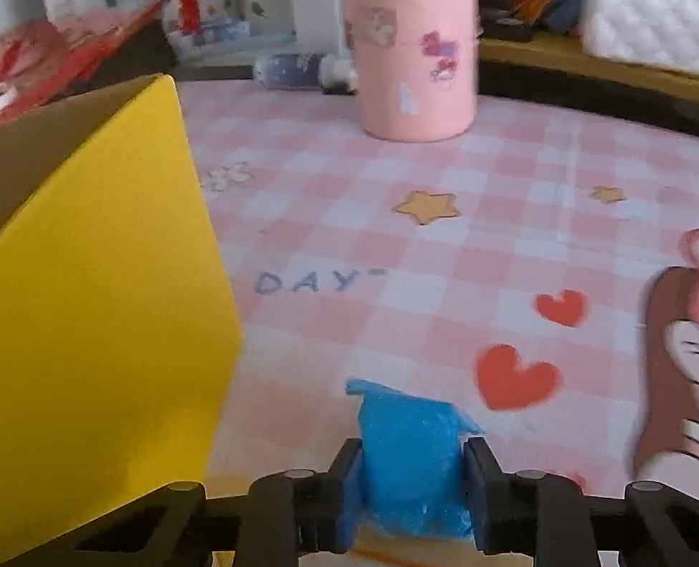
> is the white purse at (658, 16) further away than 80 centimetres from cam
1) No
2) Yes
1
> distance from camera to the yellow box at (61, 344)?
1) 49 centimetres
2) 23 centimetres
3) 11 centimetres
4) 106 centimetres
3
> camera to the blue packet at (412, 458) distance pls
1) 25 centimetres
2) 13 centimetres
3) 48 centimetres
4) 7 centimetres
2
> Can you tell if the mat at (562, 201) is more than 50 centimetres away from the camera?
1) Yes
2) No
2
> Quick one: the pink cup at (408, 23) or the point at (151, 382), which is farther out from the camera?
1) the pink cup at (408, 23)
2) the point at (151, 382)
1
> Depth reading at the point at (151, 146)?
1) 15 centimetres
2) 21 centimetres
1
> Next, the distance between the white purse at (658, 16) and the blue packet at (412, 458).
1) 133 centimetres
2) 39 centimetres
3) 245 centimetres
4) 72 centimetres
2
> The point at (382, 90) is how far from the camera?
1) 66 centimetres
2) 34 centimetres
2
